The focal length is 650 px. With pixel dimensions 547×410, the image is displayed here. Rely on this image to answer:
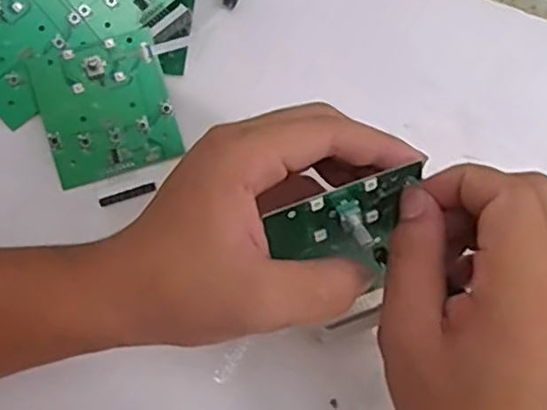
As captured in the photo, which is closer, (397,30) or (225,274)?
(225,274)

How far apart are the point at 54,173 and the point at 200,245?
5.79 inches

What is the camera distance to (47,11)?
0.368 metres

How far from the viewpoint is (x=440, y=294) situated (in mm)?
280

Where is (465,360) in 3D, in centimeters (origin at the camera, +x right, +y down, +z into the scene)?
(7.0, 5.6, 26.1)

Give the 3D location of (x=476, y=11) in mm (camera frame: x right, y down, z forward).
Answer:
(132, -129, 435)

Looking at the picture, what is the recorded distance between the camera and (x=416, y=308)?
278mm

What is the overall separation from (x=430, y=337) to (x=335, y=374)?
0.350 ft

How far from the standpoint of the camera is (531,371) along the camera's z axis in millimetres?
252

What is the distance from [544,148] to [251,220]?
9.26 inches

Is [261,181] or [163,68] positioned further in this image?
[163,68]

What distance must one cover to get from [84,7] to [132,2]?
0.097 feet

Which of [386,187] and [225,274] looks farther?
[386,187]

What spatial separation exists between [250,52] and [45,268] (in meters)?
0.190

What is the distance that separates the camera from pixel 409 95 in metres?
0.417

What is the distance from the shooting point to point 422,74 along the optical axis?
1.384 ft

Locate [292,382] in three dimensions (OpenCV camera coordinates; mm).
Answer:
(8, 93, 367)

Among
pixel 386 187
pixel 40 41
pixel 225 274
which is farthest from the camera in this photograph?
pixel 40 41

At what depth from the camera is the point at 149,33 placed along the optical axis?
1.231ft

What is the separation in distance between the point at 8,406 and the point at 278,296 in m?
0.165

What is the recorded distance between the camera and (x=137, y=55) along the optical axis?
0.374 metres

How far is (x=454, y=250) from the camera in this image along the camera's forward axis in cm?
29.3

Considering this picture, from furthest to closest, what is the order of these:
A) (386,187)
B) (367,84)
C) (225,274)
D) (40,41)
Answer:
(367,84) → (40,41) → (386,187) → (225,274)
